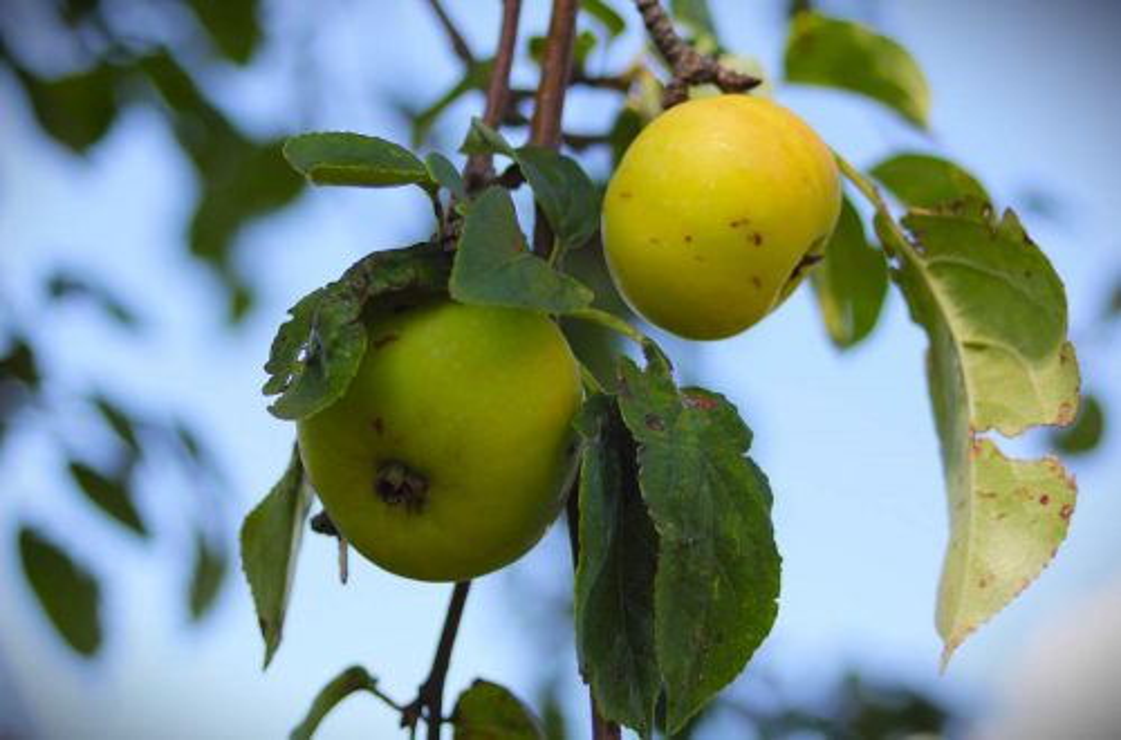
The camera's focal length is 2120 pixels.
Q: Planning a pinch grasp: is the yellow apple near (449, 440) narrower than the 0.03 m finger gap?
A: No.
Q: Range to the green leaf near (989, 391)? I need it in meters. Digits only.
A: 0.545
Q: distance camera the yellow apple near (449, 440)
I need it in meters. Digits only.
A: 0.453
